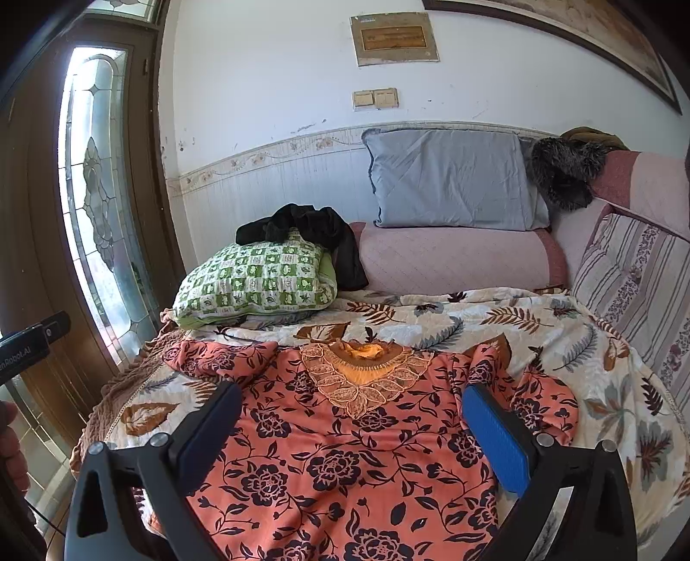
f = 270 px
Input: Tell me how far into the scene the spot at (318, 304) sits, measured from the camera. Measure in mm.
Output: ~708mm
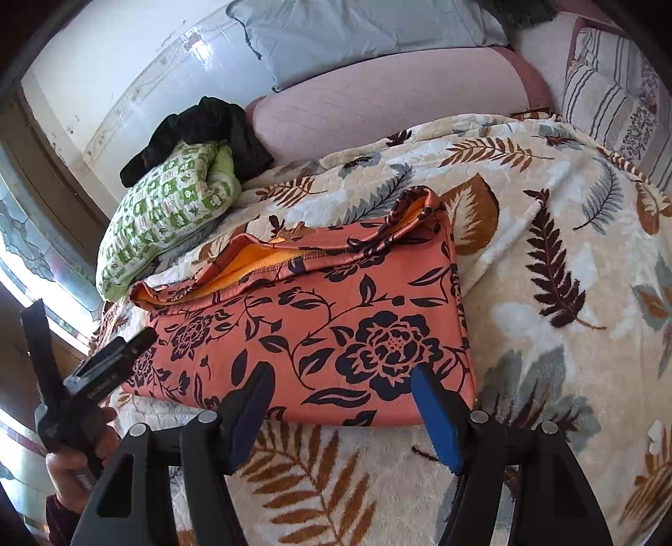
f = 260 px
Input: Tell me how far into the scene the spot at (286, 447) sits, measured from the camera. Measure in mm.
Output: ~201mm
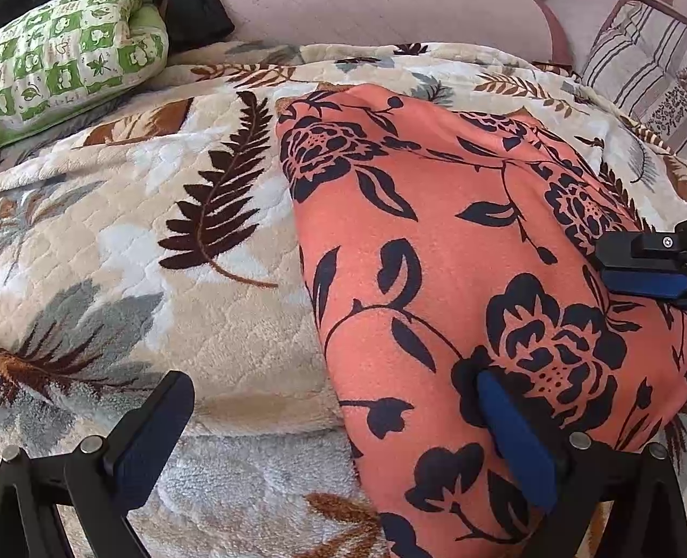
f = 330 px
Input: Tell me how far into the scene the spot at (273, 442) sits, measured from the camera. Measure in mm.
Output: ~115mm
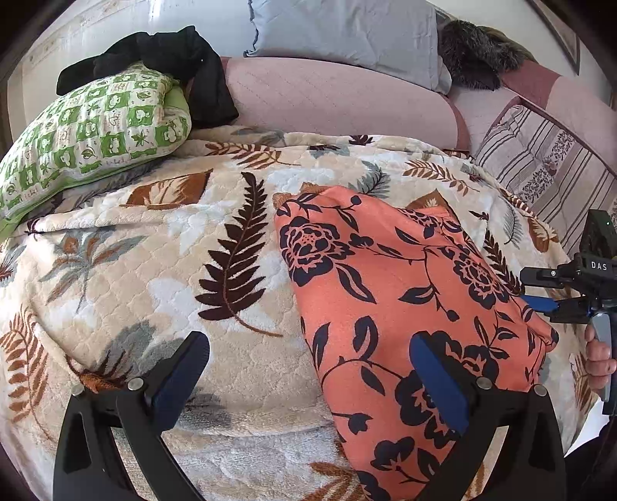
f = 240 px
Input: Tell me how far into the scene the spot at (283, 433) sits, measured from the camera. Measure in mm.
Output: ~130mm
